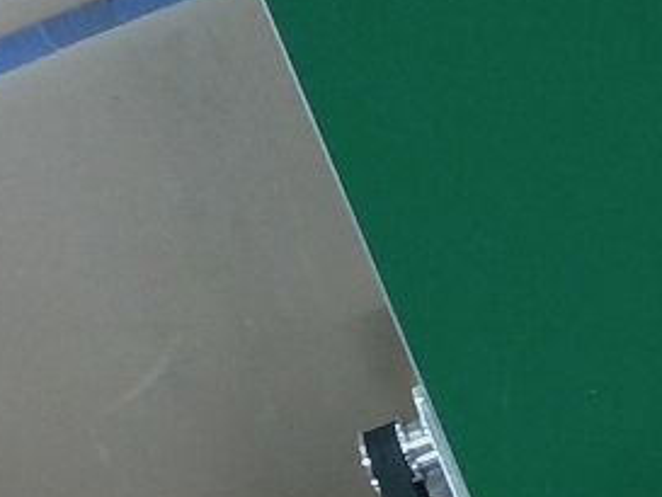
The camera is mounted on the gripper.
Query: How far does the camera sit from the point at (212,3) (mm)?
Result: 361 mm
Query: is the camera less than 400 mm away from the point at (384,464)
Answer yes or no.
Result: yes
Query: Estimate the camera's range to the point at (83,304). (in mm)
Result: 376 mm
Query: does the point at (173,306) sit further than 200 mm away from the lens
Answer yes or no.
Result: yes
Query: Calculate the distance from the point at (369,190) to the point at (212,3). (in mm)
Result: 105 mm
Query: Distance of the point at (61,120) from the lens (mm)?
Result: 370 mm
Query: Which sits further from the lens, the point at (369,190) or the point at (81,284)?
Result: the point at (81,284)
